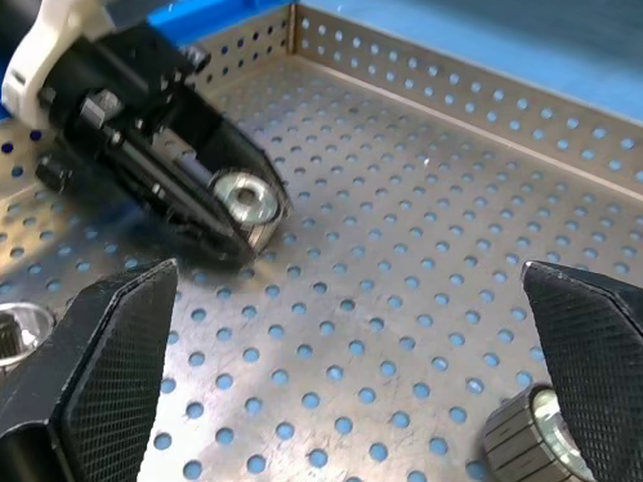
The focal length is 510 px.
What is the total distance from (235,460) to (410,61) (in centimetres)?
26.5

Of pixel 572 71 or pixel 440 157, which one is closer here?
pixel 440 157

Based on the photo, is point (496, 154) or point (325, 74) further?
point (325, 74)

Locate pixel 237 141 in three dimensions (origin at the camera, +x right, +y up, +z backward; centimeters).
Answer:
(-4.1, 4.9, -24.7)

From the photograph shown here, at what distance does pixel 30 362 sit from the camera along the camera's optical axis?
0.063 m

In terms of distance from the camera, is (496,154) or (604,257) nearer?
(604,257)

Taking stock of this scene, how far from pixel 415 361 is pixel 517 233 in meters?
0.098

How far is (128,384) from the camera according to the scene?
0.074m

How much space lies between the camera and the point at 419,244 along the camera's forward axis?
0.252 meters

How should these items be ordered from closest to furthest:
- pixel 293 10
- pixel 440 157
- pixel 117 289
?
pixel 117 289 < pixel 440 157 < pixel 293 10

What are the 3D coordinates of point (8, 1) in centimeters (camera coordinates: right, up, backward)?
(-12.8, 9.8, -19.6)

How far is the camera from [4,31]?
0.199 m

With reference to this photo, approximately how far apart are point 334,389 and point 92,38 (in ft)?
0.564

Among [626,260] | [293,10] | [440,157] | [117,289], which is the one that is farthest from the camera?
[293,10]

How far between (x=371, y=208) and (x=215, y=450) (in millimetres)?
145

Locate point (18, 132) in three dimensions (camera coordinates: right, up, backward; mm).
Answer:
(-146, 52, -234)

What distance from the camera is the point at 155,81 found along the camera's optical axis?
0.215 metres

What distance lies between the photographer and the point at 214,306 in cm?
21.6

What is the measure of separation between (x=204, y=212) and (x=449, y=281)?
11.5 cm

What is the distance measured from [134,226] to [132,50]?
0.268 ft

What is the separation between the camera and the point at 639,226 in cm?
27.3

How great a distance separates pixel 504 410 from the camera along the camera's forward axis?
181 millimetres

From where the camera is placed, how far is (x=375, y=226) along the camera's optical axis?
0.259 meters
